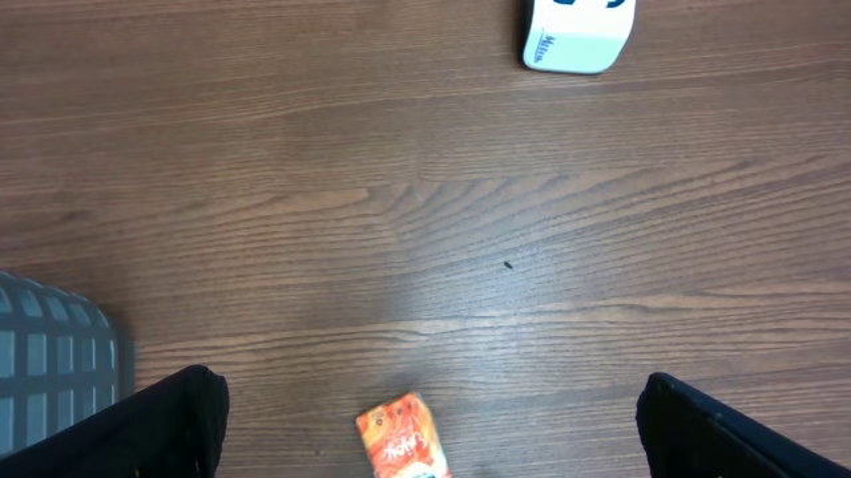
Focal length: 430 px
Estimate the gripper-frame move that brings the fingertips to the scanner.
=> 13.2 cm right; 7.2 cm up; 35.5 cm forward
how far left right up down to get on the juice box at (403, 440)
=> 1.8 cm left; 20.2 cm down
How far across, left or right, is the grey basket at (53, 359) from the jaws?
=> 21.6 cm left
Distance the end effector must still advance to come level with the grey basket?
=> 12.0 cm
